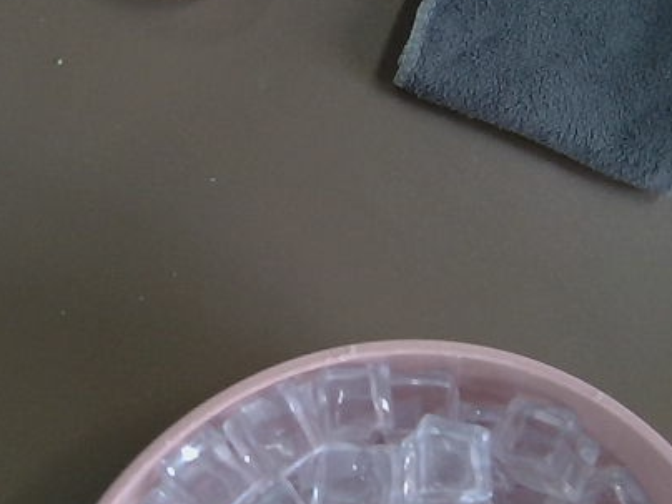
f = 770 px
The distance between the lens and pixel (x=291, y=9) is 306 mm.
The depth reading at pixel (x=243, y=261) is 296 mm.
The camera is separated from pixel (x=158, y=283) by 291 mm.
